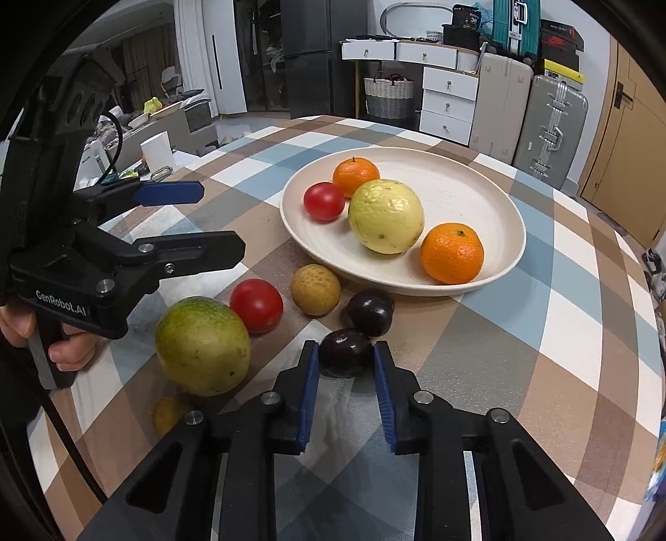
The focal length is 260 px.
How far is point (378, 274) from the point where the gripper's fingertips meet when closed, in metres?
0.062

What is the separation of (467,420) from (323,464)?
2.73 inches

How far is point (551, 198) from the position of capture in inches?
10.02

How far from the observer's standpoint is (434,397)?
7.7cm

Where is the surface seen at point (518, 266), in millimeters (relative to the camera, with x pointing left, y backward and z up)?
(-142, -174, 18)

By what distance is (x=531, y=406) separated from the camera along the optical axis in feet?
0.347

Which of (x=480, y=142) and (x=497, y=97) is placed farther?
(x=480, y=142)

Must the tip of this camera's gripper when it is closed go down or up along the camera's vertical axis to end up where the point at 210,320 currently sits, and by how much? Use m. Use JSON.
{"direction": "up", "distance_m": 0.022}

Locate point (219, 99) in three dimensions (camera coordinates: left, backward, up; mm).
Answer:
(1874, -2681, 2819)

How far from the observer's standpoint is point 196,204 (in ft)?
0.800

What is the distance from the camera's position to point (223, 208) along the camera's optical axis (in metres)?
0.233

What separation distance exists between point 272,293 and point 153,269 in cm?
6.6

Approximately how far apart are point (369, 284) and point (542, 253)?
179 millimetres

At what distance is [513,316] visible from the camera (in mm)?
145

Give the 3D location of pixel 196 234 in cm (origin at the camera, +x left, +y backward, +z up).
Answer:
(6.6, -9.8, 2.4)

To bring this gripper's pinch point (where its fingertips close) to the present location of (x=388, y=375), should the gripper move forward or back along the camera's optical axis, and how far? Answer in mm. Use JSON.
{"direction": "back", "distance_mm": 36}

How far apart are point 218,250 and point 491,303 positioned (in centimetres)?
16.6

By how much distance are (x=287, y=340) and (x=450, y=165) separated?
0.775 ft

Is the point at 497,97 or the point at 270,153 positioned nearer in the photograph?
the point at 270,153

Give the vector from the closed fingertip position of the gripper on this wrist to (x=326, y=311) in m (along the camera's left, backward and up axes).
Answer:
(0.011, -0.012, 0.023)

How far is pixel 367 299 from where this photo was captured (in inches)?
5.07

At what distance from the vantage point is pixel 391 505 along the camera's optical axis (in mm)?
83

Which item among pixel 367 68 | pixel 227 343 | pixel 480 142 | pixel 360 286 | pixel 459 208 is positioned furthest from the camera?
pixel 367 68

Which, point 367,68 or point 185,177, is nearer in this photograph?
point 185,177

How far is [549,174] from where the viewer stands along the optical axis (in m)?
1.095

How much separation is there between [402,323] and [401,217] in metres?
0.062

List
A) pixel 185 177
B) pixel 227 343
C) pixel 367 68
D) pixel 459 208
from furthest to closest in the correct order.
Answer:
pixel 367 68
pixel 185 177
pixel 459 208
pixel 227 343
